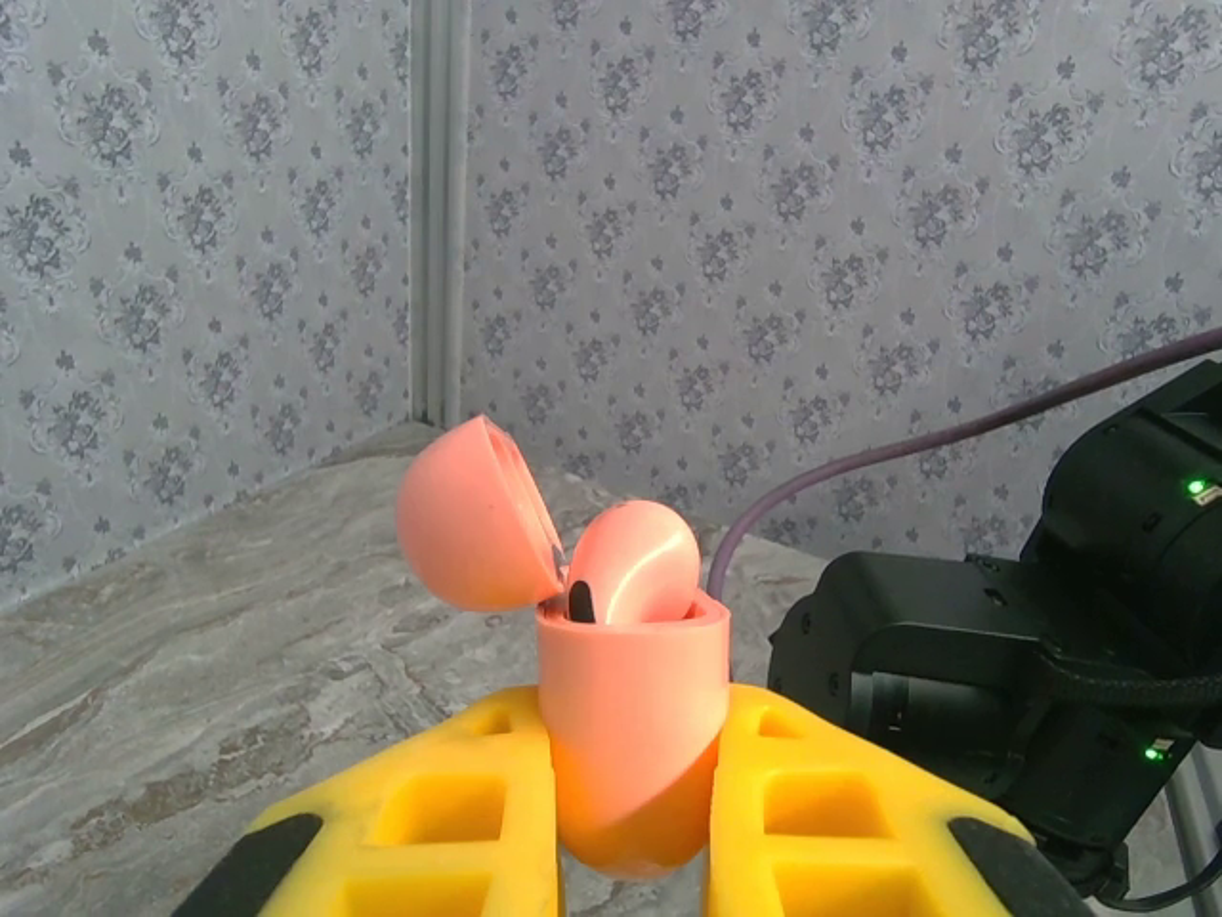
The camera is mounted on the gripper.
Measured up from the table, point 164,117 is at 11.8 inches.
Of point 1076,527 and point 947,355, point 947,355 is lower.
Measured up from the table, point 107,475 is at 2.1 inches.
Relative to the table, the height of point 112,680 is 0.0 inches.
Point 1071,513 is 10.4 inches above the table.
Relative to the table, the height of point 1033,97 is 15.1 inches.
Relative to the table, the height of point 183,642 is 0.0 inches.
